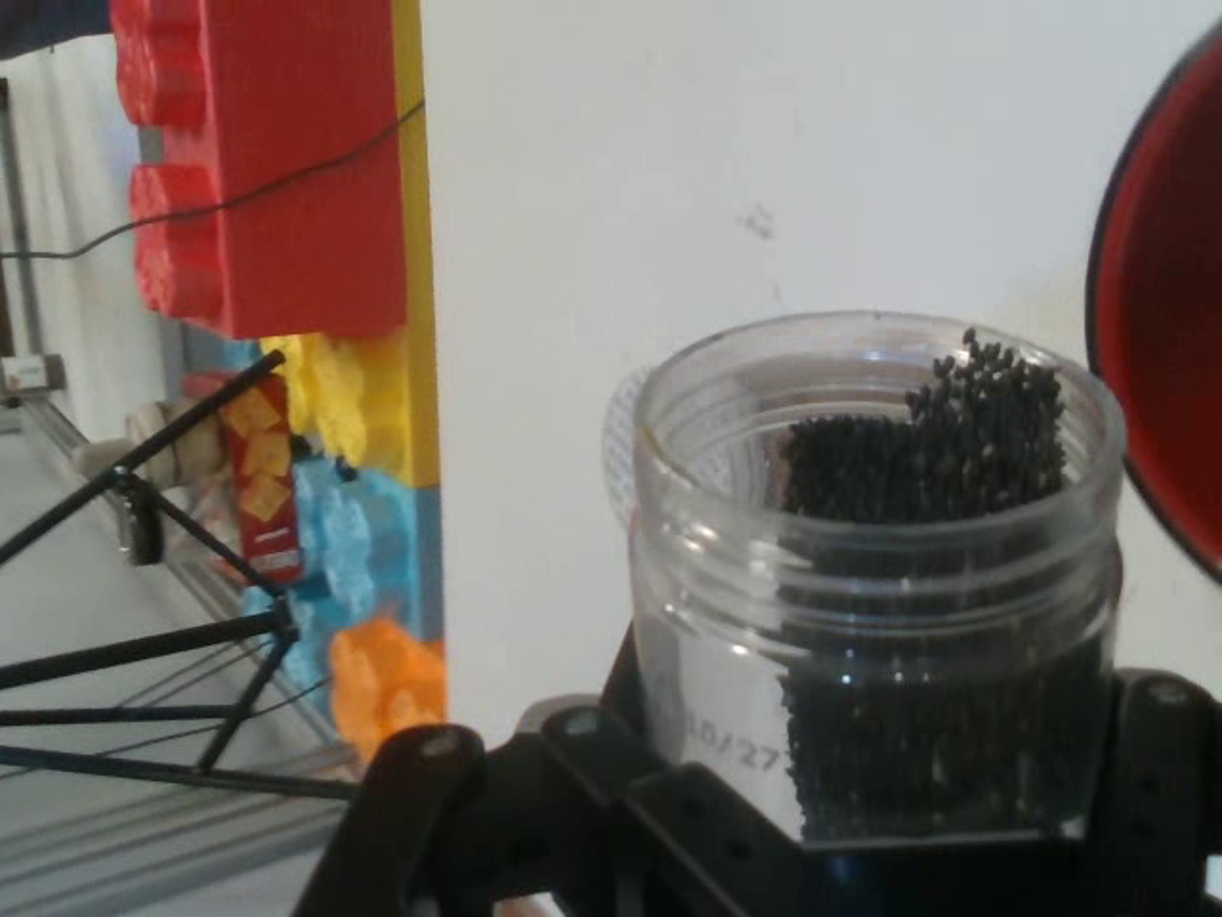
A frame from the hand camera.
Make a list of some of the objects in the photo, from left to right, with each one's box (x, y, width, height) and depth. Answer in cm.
black metal tripod: [0, 352, 355, 448]; 102.6 cm
red toy block: [111, 0, 296, 338]; 85.2 cm
red snack box: [183, 373, 119, 210]; 110.6 cm
yellow toy block: [263, 0, 176, 487]; 98.2 cm
blue toy block: [323, 472, 120, 170]; 100.5 cm
red bowl: [1086, 25, 136, 556]; 29.3 cm

